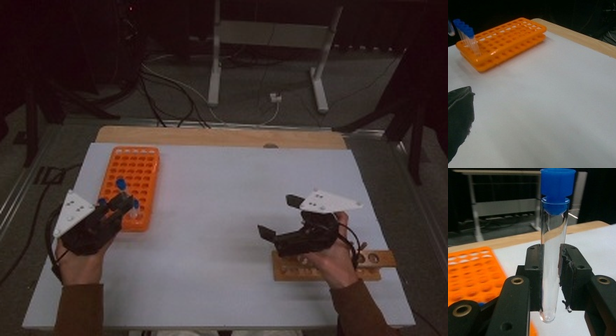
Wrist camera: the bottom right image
1. depth from camera for the rack at column 463, row 276
Tell me briefly.
Around 0.27m.
2. Give me the depth of point column 588, row 182. Tell me briefly.
That's 1.44m.
3. Given point column 584, row 204 and point column 525, row 223, return the one farther from the camera. Tell me briefly.
Point column 525, row 223 lies farther out.
4. how far away is the tube at column 553, row 248 from the camera in this shot
Tell me briefly.
About 0.08m.
5. What is the depth value of point column 468, row 180? Tell me briefly.
About 1.44m.
